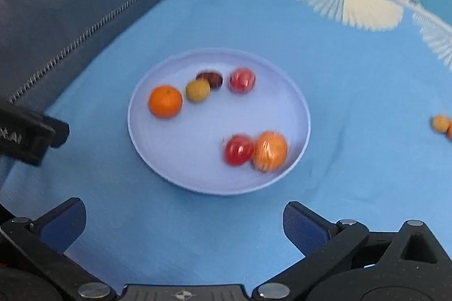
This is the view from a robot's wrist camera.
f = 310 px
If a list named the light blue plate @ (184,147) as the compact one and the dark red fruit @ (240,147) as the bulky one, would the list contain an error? yes
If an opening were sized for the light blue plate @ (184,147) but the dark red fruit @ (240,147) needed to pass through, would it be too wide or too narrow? too wide
